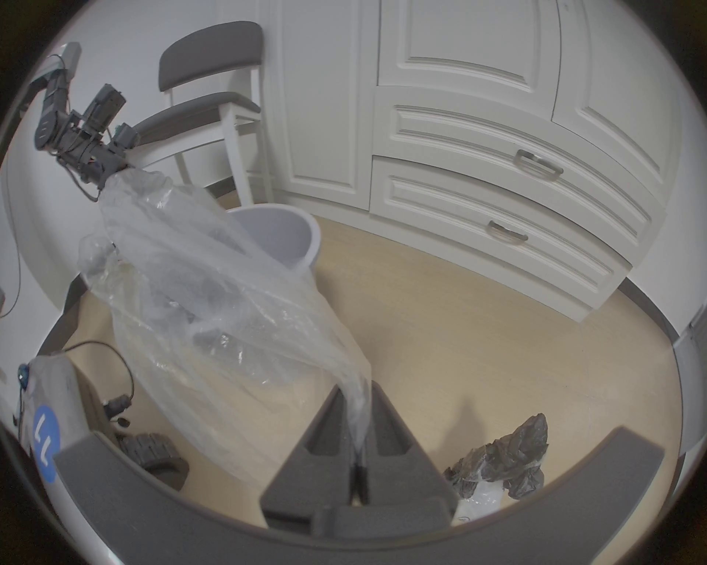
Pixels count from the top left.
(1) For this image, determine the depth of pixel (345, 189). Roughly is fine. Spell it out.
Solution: Five hundred eighty-six millimetres.
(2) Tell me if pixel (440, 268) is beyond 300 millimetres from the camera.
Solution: Yep.
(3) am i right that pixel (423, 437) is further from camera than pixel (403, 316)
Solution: Nope.
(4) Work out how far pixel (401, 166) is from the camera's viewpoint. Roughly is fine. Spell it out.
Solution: Four hundred forty-six millimetres.
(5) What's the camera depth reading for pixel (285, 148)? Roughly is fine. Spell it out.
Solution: Five hundred ninety-one millimetres.
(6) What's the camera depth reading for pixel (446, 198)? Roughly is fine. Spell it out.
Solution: Four hundred thirty-nine millimetres.
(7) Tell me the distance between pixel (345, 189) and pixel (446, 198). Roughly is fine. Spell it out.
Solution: Three hundred fifteen millimetres.
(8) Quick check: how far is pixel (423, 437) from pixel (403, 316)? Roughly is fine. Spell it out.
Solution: Two hundred forty-six millimetres.
